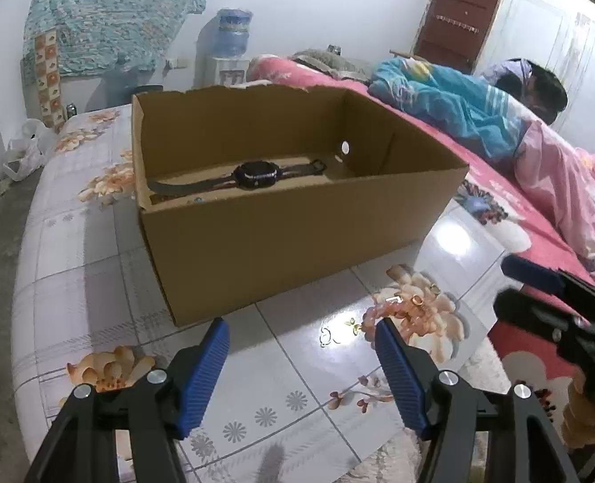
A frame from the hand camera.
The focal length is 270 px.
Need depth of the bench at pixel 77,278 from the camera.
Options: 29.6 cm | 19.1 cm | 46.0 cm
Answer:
19.1 cm
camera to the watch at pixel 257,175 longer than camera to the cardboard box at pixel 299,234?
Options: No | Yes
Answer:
Yes
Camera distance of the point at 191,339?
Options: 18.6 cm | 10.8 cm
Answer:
18.6 cm
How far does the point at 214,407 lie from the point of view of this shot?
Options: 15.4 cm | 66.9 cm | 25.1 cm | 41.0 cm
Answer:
15.4 cm
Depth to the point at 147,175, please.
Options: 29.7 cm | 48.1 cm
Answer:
29.7 cm
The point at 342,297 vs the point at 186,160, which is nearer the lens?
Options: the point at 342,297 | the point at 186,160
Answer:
the point at 342,297
